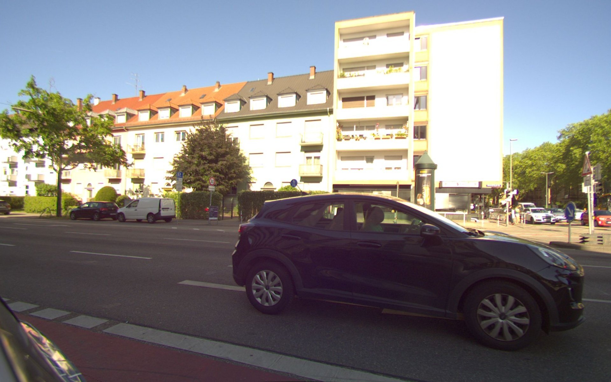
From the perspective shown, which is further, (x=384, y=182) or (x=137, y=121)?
(x=137, y=121)

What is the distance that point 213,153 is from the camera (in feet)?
98.2

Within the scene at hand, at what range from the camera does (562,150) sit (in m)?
73.3

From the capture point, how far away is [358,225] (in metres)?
3.70

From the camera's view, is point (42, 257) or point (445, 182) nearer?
point (42, 257)

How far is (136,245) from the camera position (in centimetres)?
1032

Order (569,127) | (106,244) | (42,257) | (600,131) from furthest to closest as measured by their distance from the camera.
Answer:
1. (569,127)
2. (600,131)
3. (106,244)
4. (42,257)

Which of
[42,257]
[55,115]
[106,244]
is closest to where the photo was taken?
[42,257]

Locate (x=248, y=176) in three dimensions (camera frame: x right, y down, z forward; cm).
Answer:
(-555, -138, 3347)

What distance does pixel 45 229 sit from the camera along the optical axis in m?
15.8

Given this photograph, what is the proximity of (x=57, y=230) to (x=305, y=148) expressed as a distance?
2077cm

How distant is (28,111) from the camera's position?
26.4 m

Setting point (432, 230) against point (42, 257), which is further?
point (42, 257)

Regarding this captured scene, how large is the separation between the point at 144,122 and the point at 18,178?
25240mm

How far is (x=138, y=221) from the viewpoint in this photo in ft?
80.8

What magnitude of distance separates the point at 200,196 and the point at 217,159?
5.12 metres

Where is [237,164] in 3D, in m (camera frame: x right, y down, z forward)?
(-6.37, -2.50, 32.15)

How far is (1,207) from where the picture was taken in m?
29.8

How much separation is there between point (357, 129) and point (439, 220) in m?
27.8

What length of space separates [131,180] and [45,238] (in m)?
29.6

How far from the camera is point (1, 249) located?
951 cm

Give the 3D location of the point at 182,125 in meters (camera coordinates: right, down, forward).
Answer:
(-13.81, -7.27, 37.04)

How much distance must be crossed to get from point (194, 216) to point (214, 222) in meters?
2.43
